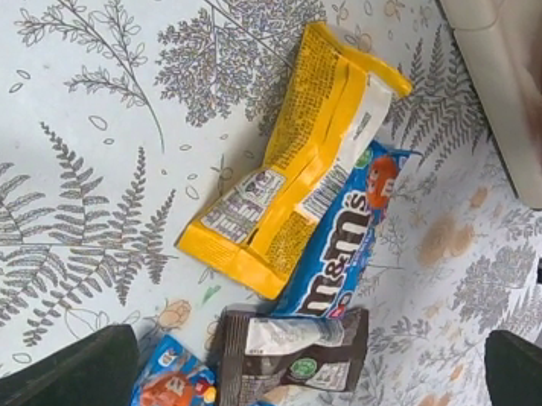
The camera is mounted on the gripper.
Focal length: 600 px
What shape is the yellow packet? A long rectangle
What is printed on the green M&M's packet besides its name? The M&M's packet is blue, not green, and it shows a red-orange candy character.
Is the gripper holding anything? No, its dark fingers are apart with nothing gripped between them.
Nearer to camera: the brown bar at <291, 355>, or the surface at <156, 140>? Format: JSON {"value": "surface at <156, 140>"}
